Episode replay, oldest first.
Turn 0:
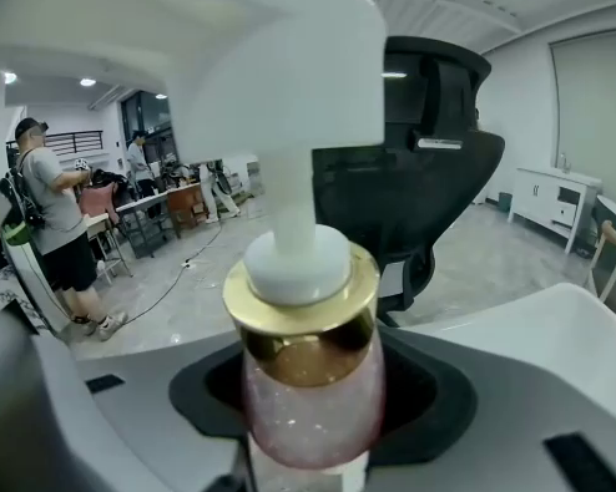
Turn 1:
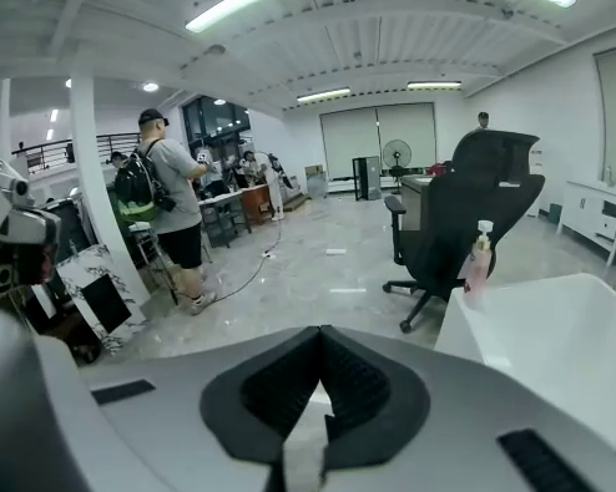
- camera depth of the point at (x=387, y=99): 407.9 centimetres
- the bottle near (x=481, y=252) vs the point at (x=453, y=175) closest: The bottle near (x=481, y=252)
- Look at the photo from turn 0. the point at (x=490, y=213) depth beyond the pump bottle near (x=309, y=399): 192.6 centimetres
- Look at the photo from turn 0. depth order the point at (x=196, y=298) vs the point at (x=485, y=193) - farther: The point at (x=485, y=193)
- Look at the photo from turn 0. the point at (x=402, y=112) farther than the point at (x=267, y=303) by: 19.5 centimetres
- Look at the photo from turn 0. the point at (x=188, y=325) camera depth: 111.9 centimetres
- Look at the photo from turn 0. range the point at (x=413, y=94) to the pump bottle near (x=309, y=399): 37.8 centimetres
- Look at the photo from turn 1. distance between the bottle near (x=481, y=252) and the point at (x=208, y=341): 156.4 centimetres
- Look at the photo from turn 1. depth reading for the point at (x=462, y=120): 356.3 centimetres
